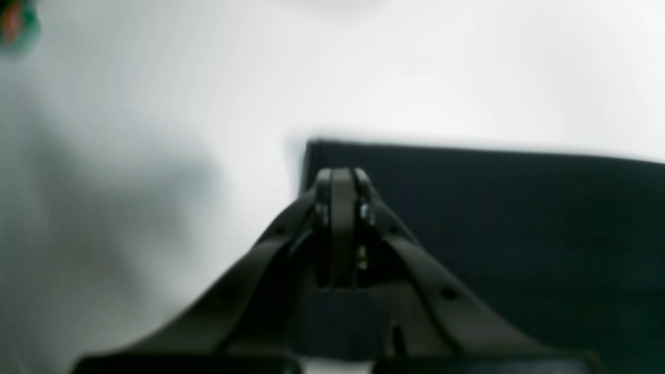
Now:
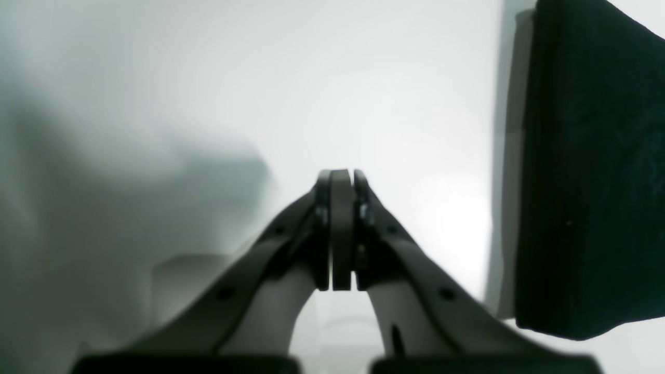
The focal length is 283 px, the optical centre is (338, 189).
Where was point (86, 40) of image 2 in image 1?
[189, 147]
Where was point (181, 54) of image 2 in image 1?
[255, 163]
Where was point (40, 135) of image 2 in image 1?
[145, 213]
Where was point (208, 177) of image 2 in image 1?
hidden
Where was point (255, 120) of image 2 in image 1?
hidden
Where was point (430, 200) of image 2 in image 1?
hidden
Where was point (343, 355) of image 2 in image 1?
out of view
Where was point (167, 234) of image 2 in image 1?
hidden
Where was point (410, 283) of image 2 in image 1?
on the gripper
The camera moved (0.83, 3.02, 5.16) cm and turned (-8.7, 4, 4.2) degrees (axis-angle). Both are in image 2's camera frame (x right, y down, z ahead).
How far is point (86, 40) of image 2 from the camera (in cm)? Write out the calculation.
Same point in image 1: (189, 147)
Lens distortion: small
With the camera's turn undone = (189, 147) rotated by (8.7, -4, -4.2) degrees = (153, 112)
Disparity in y = 112 - 40 = 72 px
Pixels from centre = 112 - 189 = -77 px
Depth = (focal length * move down - pixels from centre * move ahead) / disparity = (283 * 3.02 - (-77) * 5.16) / 72 = (854.66 - (-397.32)) / 72 = 1251.98 / 72 = 17.4 cm
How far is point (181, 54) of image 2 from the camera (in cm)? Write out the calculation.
Same point in image 1: (255, 163)
Lens distortion: small
With the camera's turn undone = (255, 163) rotated by (8.7, -4, -4.2) degrees = (227, 125)
Disparity in y = 125 - 54 = 71 px
Pixels from centre = 125 - 189 = -64 px
Depth = (focal length * move down - pixels from centre * move ahead) / disparity = (283 * 3.02 - (-64) * 5.16) / 71 = (854.66 - (-330.24)) / 71 = 1184.9 / 71 = 16.7 cm
